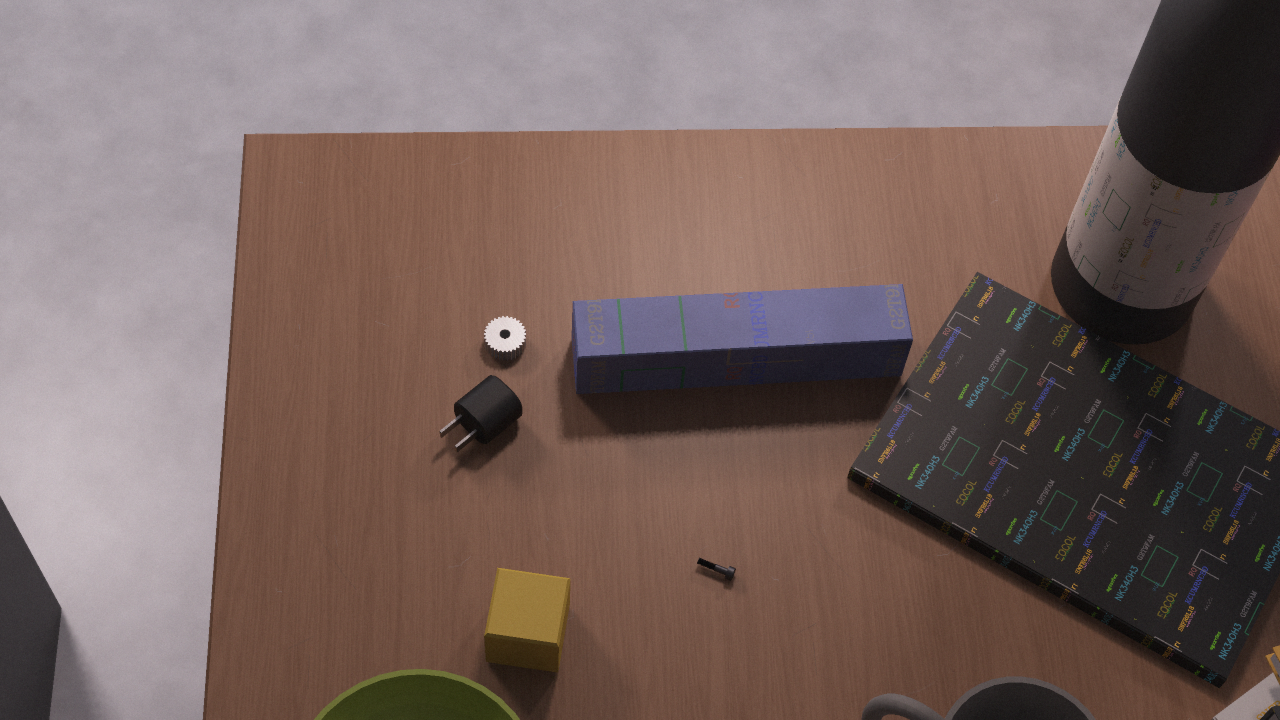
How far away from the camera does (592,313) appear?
1.089 m

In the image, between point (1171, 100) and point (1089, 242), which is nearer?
point (1171, 100)

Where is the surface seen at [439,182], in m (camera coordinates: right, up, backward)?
(-0.122, 0.108, -1.180)

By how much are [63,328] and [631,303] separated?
1.071 metres

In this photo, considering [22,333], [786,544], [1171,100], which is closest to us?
[1171,100]

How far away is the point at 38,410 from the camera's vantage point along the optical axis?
194.1cm

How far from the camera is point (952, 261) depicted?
45.99 inches

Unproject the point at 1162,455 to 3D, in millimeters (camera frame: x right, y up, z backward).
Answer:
(295, -54, -1094)

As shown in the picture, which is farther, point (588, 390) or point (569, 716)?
point (588, 390)

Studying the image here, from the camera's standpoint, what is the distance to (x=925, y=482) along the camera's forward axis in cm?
107.8

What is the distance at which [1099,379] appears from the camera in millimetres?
1117

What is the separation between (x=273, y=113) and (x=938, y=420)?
1226 millimetres

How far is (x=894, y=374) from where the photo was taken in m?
1.123

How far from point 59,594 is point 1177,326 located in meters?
1.143

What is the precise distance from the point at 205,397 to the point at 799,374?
997mm

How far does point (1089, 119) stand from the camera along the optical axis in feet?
7.168

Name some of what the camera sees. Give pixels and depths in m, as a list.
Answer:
- gear (508,332): 1.121 m
- box (740,338): 1.085 m

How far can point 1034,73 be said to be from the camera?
2.215m
